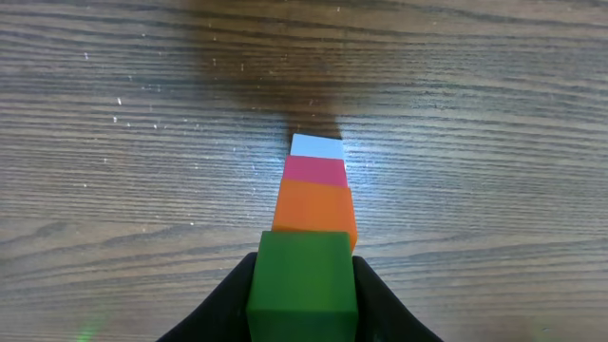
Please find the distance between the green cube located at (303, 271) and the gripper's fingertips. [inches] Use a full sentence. The green cube located at (303, 271) lies roughly 0.8 inches from the fingertips.
